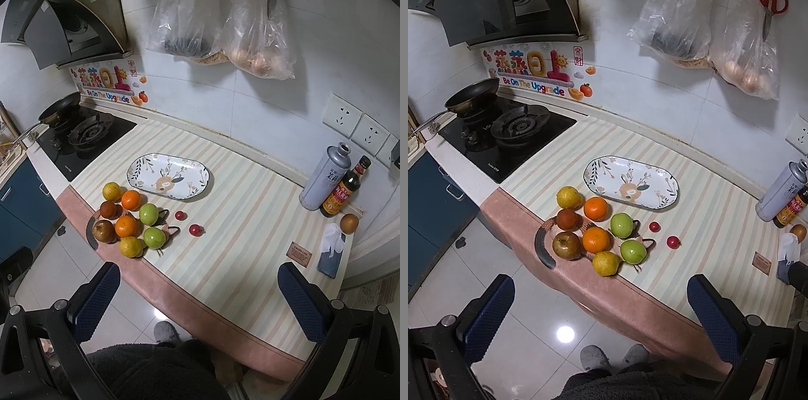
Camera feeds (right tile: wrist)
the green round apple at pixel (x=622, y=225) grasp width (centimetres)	6.4
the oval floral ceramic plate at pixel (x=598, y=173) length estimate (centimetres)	28.5
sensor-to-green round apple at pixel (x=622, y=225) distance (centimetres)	49.8
